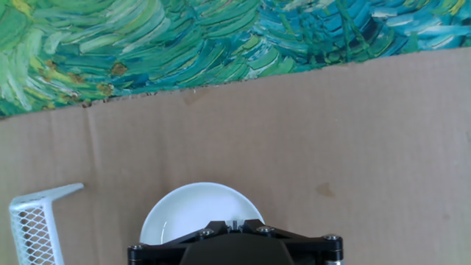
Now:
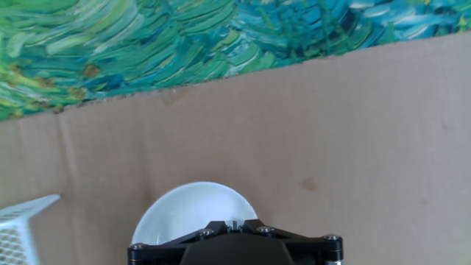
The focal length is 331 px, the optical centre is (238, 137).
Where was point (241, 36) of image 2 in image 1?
[262, 41]
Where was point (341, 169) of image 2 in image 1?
[357, 177]
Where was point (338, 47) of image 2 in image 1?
[358, 55]
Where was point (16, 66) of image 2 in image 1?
[52, 62]
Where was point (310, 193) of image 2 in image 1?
[324, 199]
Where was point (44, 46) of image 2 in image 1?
[78, 44]
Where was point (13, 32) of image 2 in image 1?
[51, 31]
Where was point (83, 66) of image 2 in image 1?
[111, 64]
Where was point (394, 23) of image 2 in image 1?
[418, 32]
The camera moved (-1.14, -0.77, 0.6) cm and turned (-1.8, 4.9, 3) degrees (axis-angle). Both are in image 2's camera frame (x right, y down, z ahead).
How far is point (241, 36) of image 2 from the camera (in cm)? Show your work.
In image 1: (262, 41)
Lens distortion: small
With the camera's turn undone = (262, 41) rotated by (1.8, -4.9, -3) degrees = (228, 29)
Disparity in x = 228 - 241 = -13 px
Pixels from centre = 228 - 238 = -10 px
Depth = (focal length * move right - pixels from centre * move ahead) / disparity = (331 * (-1.14) - (-10) * 0.6) / (-13) = (-377.34 - (-6)) / (-13) = -371.34 / (-13) = 28.6 cm
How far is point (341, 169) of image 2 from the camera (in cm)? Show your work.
In image 1: (357, 177)
Lens distortion: small
With the camera's turn undone = (357, 177) rotated by (1.8, -4.9, -3) degrees = (327, 160)
Disparity in x = 327 - 341 = -14 px
Pixels from centre = 327 - 238 = 89 px
Depth = (focal length * move right - pixels from centre * move ahead) / disparity = (331 * (-1.14) - 89 * 0.6) / (-14) = (-377.34 - 53.4) / (-14) = -430.74 / (-14) = 30.8 cm
